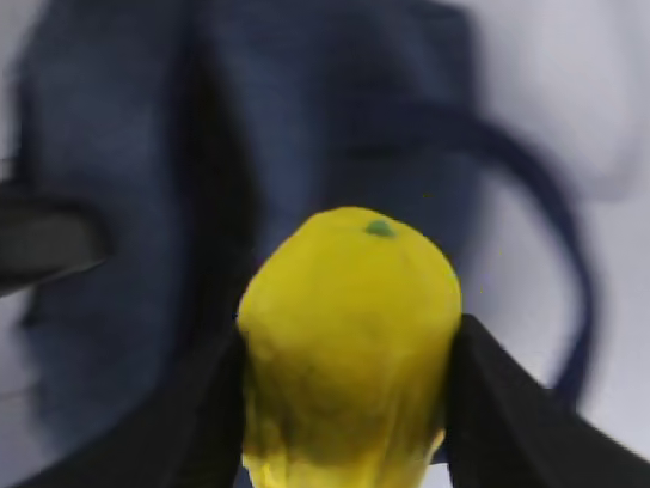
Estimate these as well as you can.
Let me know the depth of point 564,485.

65 millimeters

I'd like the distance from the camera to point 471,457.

97 millimeters

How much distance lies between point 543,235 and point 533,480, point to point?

249 millimeters

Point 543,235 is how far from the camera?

298 millimeters

